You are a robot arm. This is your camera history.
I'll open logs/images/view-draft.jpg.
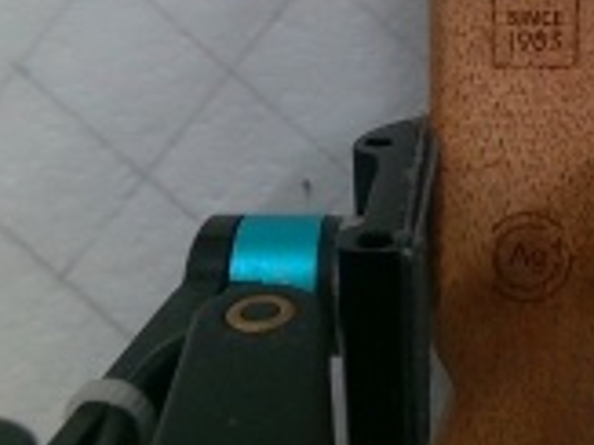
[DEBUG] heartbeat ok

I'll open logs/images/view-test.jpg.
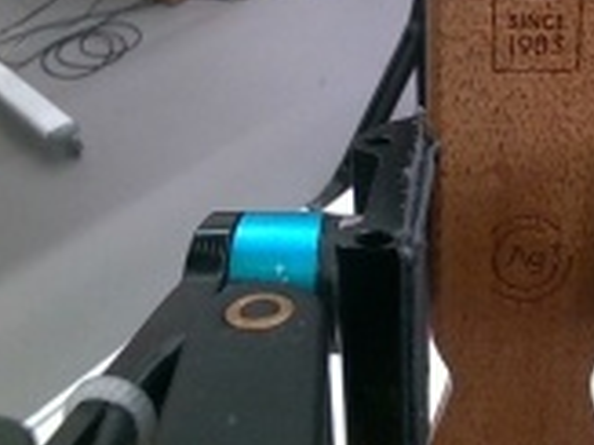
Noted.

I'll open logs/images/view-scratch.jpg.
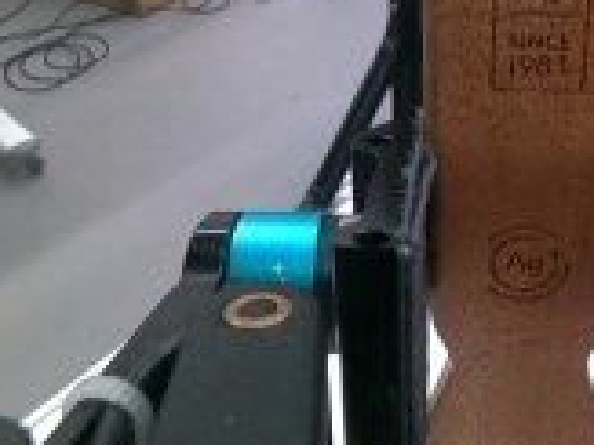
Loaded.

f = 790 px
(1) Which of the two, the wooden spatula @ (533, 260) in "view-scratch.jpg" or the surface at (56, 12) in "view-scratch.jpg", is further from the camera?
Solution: the surface at (56, 12) in "view-scratch.jpg"
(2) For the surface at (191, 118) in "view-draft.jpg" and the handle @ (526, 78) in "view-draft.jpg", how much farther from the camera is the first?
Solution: approximately 1.4 inches
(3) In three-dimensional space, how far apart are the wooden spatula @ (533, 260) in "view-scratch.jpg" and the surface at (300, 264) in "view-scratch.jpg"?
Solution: approximately 1.1 inches
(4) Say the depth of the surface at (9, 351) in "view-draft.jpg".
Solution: approximately 5.1 inches
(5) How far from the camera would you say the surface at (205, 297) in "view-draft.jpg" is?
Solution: approximately 3.1 inches
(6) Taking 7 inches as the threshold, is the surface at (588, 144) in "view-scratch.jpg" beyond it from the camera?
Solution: no
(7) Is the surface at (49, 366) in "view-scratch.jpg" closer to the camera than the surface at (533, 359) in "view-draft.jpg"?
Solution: no
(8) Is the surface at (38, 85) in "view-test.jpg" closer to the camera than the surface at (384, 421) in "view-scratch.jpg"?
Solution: no
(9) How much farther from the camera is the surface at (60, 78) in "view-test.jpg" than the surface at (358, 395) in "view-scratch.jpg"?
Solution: 78.9 inches
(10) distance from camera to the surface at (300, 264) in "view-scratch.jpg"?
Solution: approximately 3.3 inches
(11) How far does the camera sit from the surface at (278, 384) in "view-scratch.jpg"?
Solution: approximately 2.5 inches
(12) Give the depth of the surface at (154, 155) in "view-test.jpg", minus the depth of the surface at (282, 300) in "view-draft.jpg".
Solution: 67.9 inches
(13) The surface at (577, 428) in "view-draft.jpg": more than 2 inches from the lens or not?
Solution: yes
